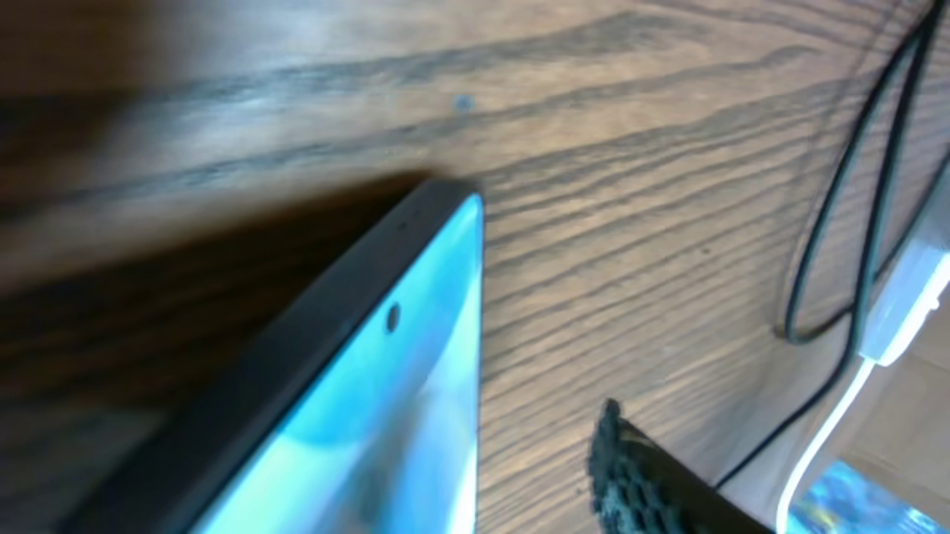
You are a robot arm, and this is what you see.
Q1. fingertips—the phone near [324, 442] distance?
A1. 47 millimeters.

